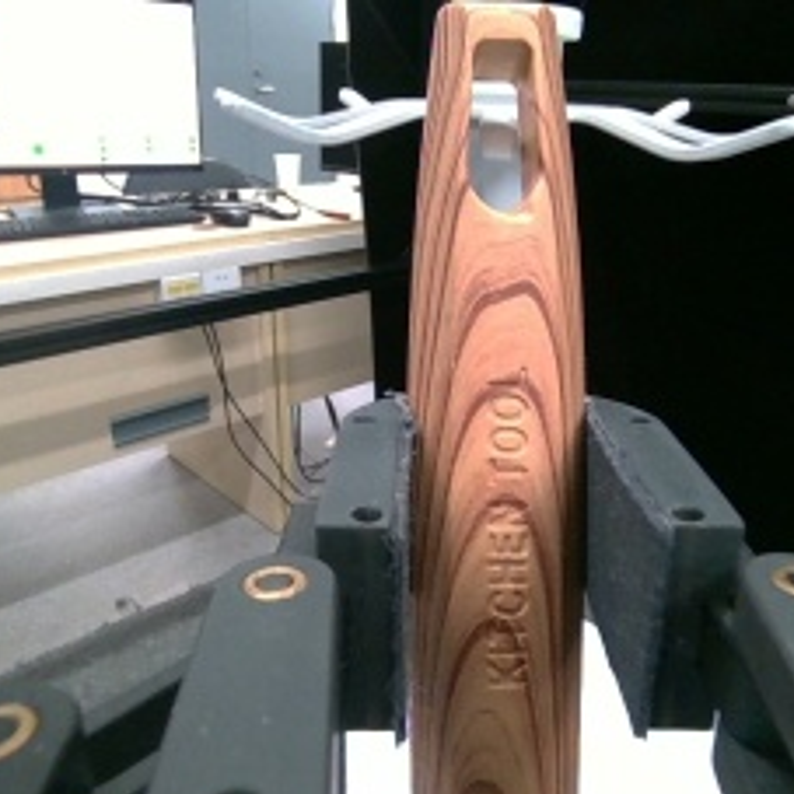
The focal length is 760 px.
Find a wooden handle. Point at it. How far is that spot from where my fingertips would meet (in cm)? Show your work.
Where the fingertips would meet: pixel (485, 463), depth ~ 11.2 cm
Wooden handle: pixel (494, 386), depth ~ 9.6 cm
Forward = object depth - fingertip depth = 9.6 - 11.2 = -1.6 cm
Right of the fingertips ~ 0.0 cm
Down from the fingertips ~ -1.1 cm
Distance = sqrt(forward**2 + right**2 + down**2) = sqrt((-1.6)**2 + 0.0**2 + (-1.1)**2) = 1.9 cm
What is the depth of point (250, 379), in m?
1.63
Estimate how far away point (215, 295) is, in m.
1.18
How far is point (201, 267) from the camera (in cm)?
143.8
